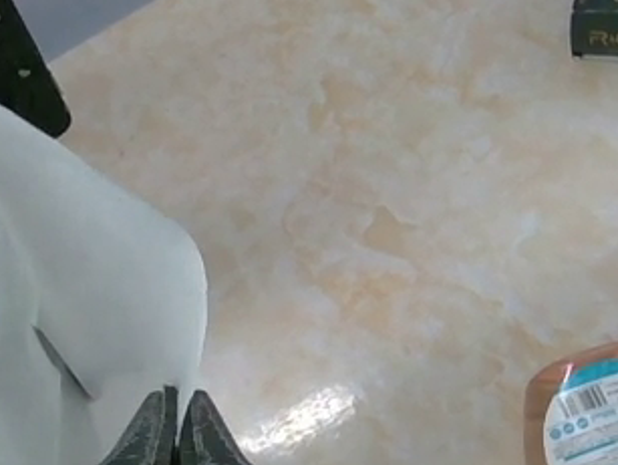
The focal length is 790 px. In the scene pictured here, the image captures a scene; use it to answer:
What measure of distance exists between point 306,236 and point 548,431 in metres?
0.200

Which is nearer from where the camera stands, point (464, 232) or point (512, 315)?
point (512, 315)

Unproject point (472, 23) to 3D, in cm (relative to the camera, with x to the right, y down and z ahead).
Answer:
(10.8, -14.0, 56.7)

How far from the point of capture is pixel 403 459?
410mm

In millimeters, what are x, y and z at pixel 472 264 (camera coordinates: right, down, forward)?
(91, 19, 464)

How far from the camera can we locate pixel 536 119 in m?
0.509

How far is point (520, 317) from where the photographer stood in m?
0.439

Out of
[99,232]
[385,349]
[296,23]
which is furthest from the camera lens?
[296,23]

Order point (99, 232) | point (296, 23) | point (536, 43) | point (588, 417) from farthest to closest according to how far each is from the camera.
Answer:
point (296, 23) > point (536, 43) > point (588, 417) > point (99, 232)

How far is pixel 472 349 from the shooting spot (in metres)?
0.436

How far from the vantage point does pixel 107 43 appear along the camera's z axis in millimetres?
665

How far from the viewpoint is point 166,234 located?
14.3cm

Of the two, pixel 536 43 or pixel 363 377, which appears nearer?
pixel 363 377

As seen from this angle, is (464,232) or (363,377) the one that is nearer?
(363,377)

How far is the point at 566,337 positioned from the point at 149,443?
0.355 meters

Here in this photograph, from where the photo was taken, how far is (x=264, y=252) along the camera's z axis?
50.4cm

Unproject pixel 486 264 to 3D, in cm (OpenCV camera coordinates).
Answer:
(9.8, 1.9, 46.2)

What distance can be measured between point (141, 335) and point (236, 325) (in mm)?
336

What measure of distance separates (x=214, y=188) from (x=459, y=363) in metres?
0.210

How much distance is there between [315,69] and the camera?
583mm

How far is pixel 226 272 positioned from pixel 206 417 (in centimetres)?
38.3

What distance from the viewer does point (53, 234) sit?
0.146 m

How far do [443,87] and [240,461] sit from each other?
465 mm
